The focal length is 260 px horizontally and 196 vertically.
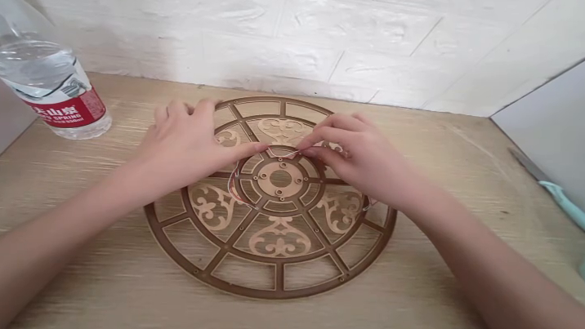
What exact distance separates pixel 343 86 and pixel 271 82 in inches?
4.82

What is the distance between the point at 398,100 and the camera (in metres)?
0.461

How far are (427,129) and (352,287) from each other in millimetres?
333

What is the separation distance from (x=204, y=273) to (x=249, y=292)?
4.2 centimetres

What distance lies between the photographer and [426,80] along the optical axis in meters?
0.417

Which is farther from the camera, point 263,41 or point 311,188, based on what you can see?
point 263,41

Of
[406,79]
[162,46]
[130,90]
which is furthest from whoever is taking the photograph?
[406,79]

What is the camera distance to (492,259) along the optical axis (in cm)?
22.6

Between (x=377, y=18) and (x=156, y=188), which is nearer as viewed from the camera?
(x=156, y=188)

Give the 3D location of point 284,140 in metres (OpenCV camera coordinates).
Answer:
(-0.010, -0.037, 0.290)

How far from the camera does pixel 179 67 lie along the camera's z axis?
361 mm

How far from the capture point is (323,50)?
0.350 metres

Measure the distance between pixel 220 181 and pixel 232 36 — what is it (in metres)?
0.261

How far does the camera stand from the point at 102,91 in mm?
344

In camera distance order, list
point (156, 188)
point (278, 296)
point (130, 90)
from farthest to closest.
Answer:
1. point (130, 90)
2. point (278, 296)
3. point (156, 188)

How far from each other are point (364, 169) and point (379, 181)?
1.7 centimetres

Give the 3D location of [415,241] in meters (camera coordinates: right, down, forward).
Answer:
(0.129, 0.104, 0.313)

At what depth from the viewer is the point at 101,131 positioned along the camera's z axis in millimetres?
297

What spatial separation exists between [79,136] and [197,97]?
0.555 ft

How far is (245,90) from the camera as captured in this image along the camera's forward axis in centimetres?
41.3

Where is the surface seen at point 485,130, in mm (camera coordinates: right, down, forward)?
(336, -85, 484)

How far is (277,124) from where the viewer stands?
0.961ft

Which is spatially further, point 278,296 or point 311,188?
point 311,188
